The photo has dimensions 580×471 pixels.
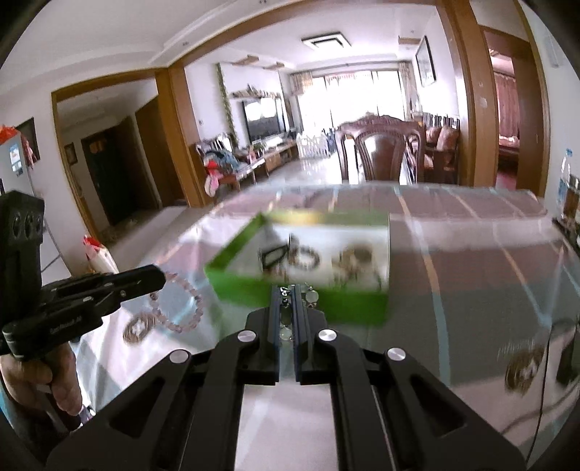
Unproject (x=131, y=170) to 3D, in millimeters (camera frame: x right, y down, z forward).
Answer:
(-3239, -1354, 3673)

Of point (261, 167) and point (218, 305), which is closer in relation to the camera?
point (218, 305)

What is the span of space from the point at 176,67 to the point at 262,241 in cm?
353.5

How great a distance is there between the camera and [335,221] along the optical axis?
437 mm

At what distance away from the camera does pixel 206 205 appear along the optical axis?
336.4cm

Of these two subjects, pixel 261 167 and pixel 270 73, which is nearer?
pixel 261 167

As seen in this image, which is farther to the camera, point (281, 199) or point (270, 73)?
point (270, 73)

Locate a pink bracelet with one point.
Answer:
[181,308]

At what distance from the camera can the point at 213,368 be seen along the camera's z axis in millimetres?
61

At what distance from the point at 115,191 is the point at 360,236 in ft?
16.340

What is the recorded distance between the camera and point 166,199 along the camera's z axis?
3819 mm

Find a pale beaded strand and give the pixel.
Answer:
(310, 295)

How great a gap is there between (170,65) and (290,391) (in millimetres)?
3818

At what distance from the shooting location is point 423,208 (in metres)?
0.512

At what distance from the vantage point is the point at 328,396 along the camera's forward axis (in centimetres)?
20.1

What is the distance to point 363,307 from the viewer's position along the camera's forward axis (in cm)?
25.6

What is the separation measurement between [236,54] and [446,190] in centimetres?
419.9

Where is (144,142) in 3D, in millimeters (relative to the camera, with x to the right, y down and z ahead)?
(-2667, -1750, 3294)

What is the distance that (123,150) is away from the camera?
3468 millimetres
